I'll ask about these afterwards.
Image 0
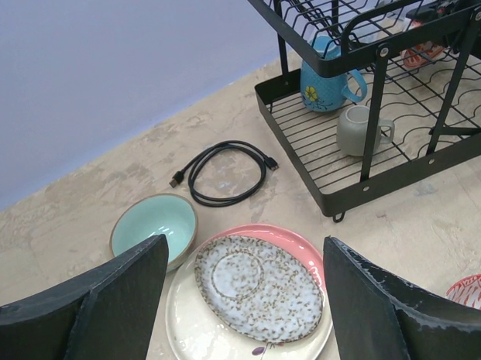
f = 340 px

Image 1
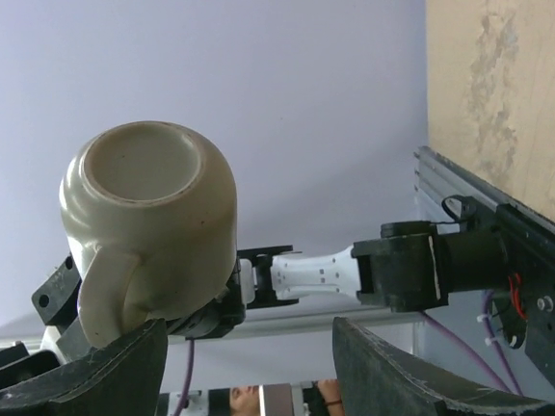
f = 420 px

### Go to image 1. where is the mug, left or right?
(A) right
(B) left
B

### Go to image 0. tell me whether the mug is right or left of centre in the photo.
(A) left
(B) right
B

